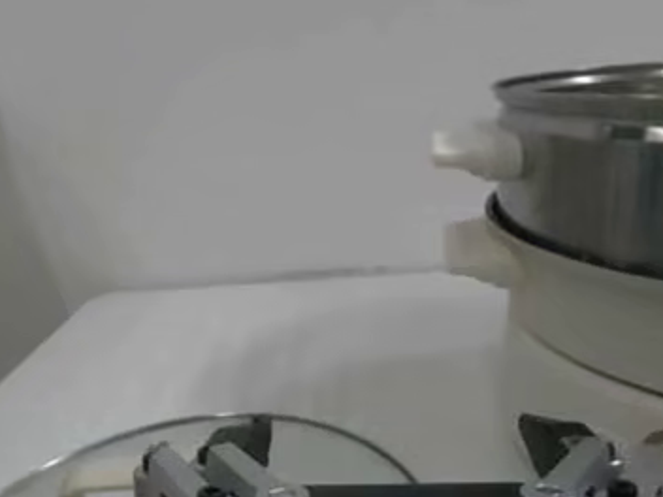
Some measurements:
Input: Is distance camera to the point at (509, 447) smaller than 20 cm?
Output: No.
Input: Can you tell how far the point at (560, 21) is from the camera?
Output: About 63.4 cm.
Input: Straight-line distance, the point at (345, 221) to the point at (560, 21)?
Output: Around 30.6 cm.
Input: Guess how far the point at (430, 36) is from the lens.
Output: I'd say 65.2 cm.
Input: Verify: the point at (430, 27) has smaller depth from the camera than the point at (66, 279).
Output: Yes.
Input: Work out how far the point at (345, 221) is from the camera's viewpoint.
Output: I'd say 71.9 cm.
Input: How far does the camera sit from the point at (556, 144)?
Output: Depth: 28.4 cm.
